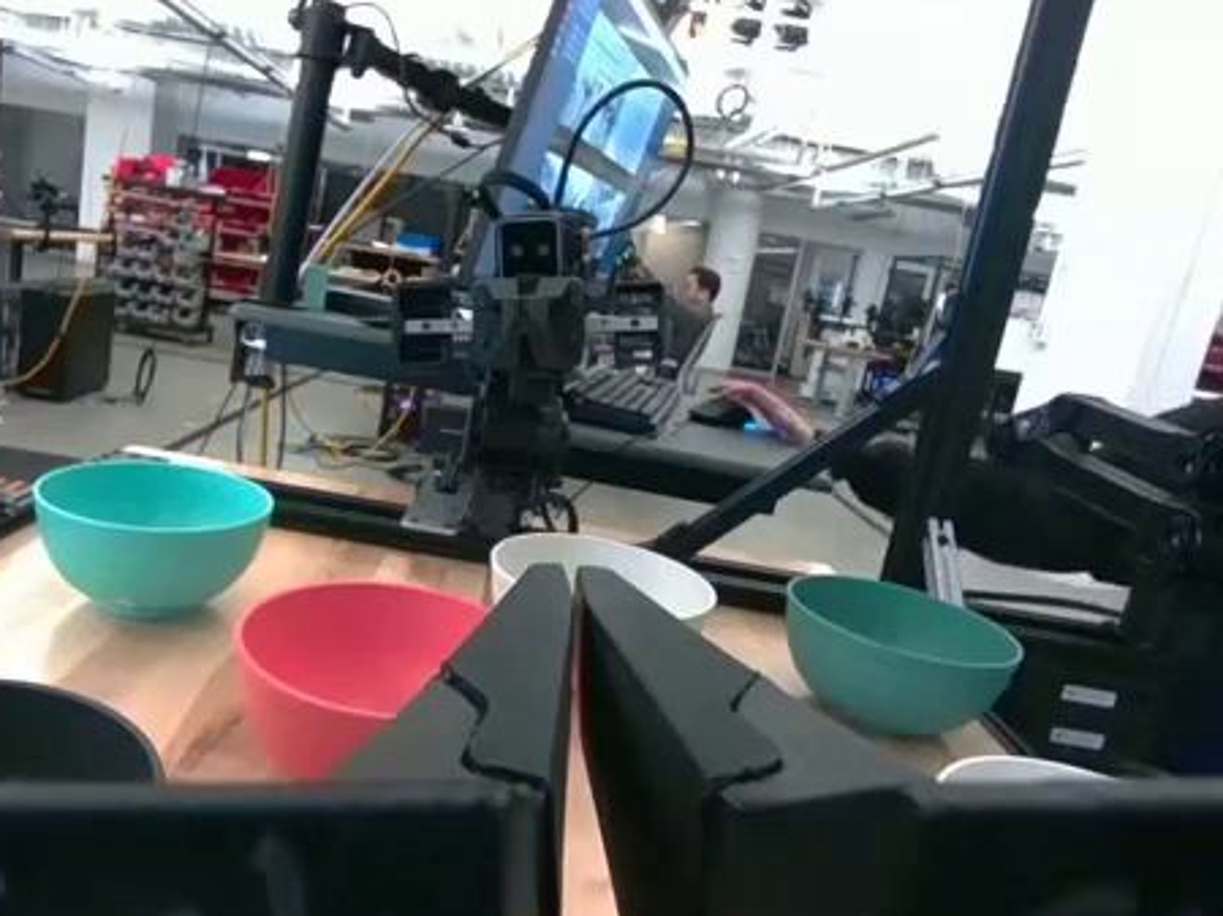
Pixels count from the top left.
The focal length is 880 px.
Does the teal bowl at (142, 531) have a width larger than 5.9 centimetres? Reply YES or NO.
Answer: YES
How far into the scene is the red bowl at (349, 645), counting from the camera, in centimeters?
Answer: From the viewpoint of this photo, the red bowl at (349, 645) is 41.0 centimetres away.
